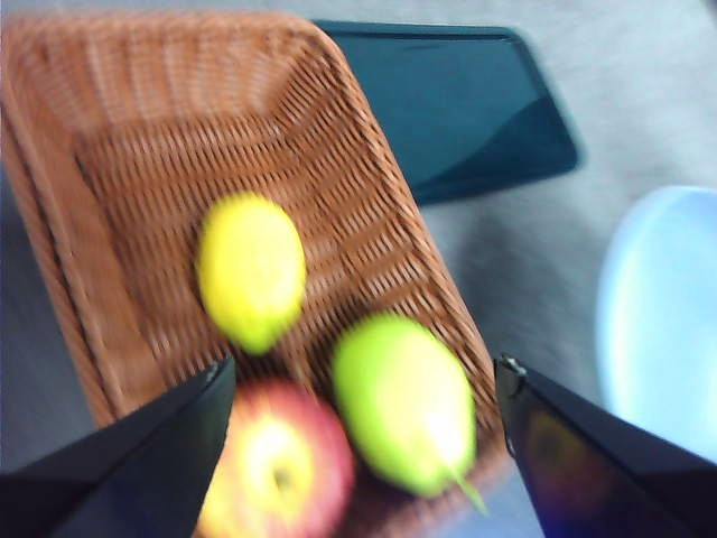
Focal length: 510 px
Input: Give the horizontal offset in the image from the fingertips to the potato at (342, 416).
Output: Not in this picture.
